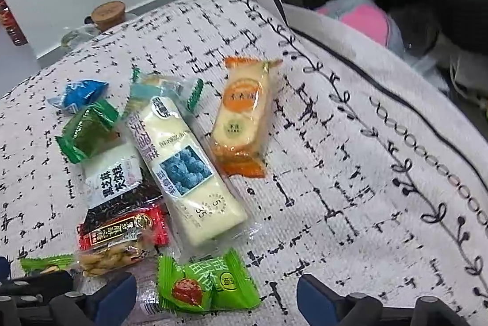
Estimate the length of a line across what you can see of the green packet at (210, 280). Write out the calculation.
True size ≈ 5.9 cm
Edges: (158, 285), (250, 277)
Apparent size = √((250 - 158)² + (285 - 277)²) = 92 px
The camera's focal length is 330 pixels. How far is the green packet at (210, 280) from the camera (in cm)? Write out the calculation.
Distance = focal length · true size / apparent size = 330 · 5.9 / 92 = 21.2 cm
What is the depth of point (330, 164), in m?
0.24
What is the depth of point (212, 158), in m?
0.24
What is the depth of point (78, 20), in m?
1.17
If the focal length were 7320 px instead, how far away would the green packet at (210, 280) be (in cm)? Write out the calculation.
Distance = focal length · true size / apparent size = 7320 · 5.9 / 92 = 469.4 cm
